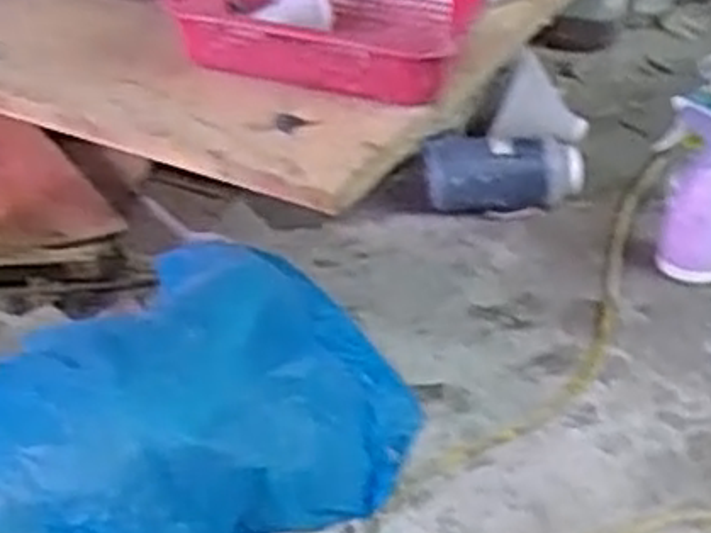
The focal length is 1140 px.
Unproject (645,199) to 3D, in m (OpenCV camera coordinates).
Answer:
(0.378, -0.086, 1.449)

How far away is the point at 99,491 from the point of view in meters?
0.842

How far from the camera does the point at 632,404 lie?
3.685 ft

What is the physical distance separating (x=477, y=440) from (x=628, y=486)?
0.499ft

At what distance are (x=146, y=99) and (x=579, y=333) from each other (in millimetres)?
583

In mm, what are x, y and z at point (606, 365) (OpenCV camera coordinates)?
(267, 106, 1177)

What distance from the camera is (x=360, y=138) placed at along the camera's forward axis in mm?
793

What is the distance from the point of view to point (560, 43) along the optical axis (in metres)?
1.846

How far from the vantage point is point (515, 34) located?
3.184 feet

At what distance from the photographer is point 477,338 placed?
1.227 meters

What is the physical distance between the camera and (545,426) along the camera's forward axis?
110.1 cm

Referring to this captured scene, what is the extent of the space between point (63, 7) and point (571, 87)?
0.984 m

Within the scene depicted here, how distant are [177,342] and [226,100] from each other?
22.9 cm

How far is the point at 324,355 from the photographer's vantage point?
1.100m

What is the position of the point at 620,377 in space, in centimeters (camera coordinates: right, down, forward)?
(27.7, 11.6, 115.9)

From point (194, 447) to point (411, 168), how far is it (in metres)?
0.780

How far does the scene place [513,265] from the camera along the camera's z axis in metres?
1.359

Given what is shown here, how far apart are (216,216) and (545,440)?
54.3 centimetres
